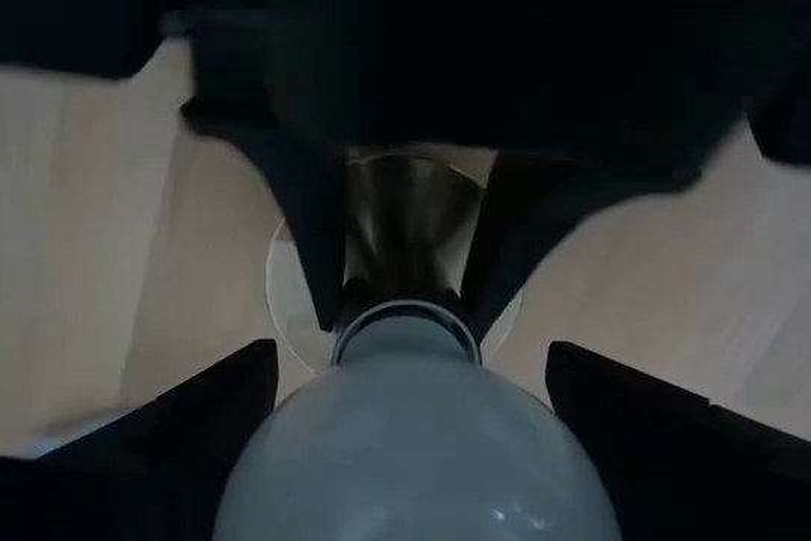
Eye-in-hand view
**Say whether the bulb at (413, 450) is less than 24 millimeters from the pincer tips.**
no

